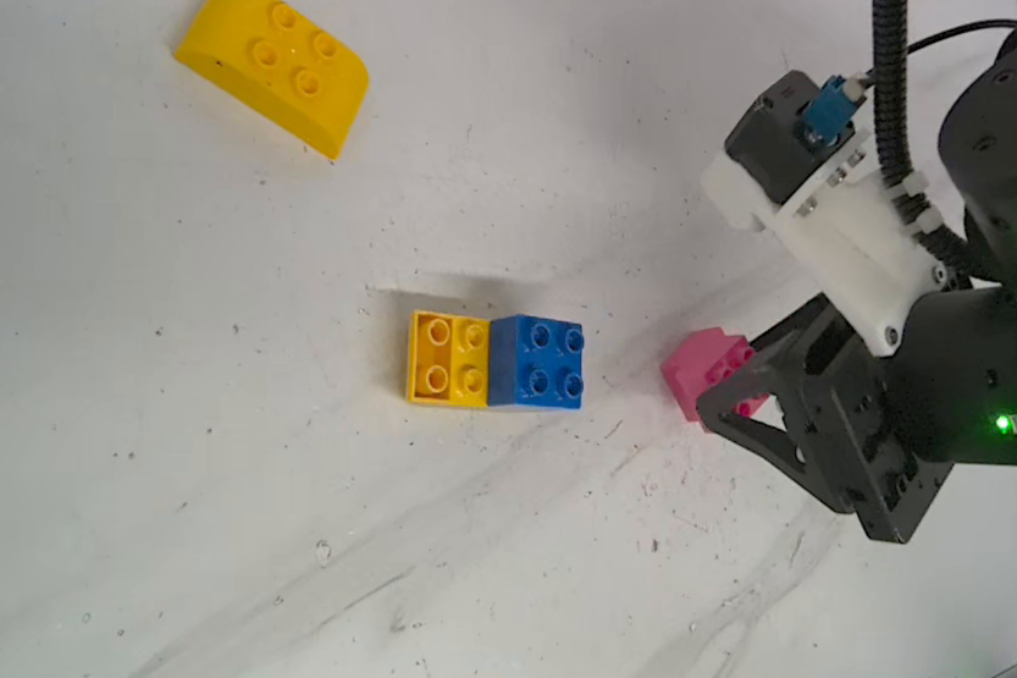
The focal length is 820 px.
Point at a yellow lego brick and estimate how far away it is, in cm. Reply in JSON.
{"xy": [249, 43], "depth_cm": 27.9}
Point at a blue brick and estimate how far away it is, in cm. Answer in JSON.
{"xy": [534, 348], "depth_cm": 30.7}
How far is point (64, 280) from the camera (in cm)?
25.0
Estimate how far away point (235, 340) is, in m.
0.279
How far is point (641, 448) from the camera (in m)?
0.387
